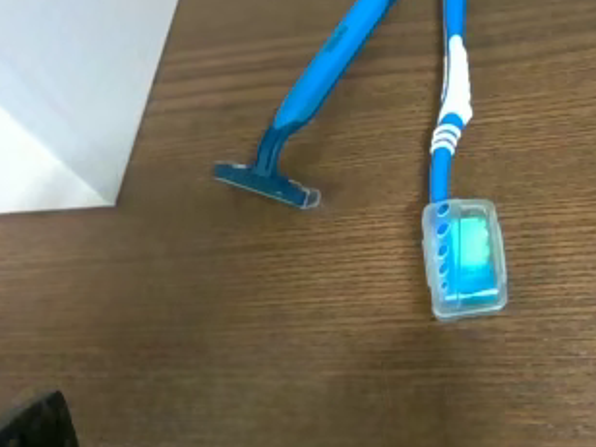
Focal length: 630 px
Which of point x=140, y=211 and point x=389, y=306 is at the greater distance from the camera?
Answer:
point x=140, y=211
Looking at this photo, what's the depth of point x=60, y=161 (mm)? A rough figure will do.
Answer:
about 236 millimeters
Which is closer: point x=221, y=295, point x=355, y=440?
Answer:
point x=355, y=440
Determine the distance from point x=221, y=295 to point x=60, y=161. Give it in mm. A rough figure will do.
Answer:
about 76 millimeters
